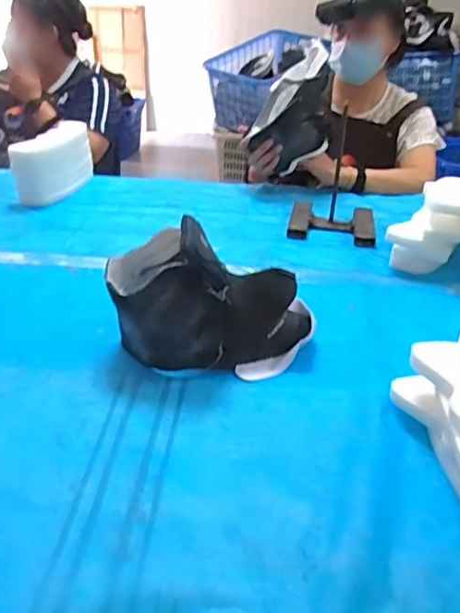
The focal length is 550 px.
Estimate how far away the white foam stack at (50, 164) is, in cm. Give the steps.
Edge pixels: (11, 173), (91, 152)
True size ≈ 19.4 cm
Size in pixels = √((91 - 11)² + (173 - 152)²) = 83 px
Distance from the camera = focal length · true size / size in pixels = 550 · 19.4 / 83 = 128.6 cm
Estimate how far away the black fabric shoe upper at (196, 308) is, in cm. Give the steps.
Edge pixels: (115, 310), (310, 311)
True size ≈ 25.2 cm
Size in pixels = √((310 - 115)² + (311 - 310)²) = 195 px
Distance from the camera = focal length · true size / size in pixels = 550 · 25.2 / 195 = 71.1 cm
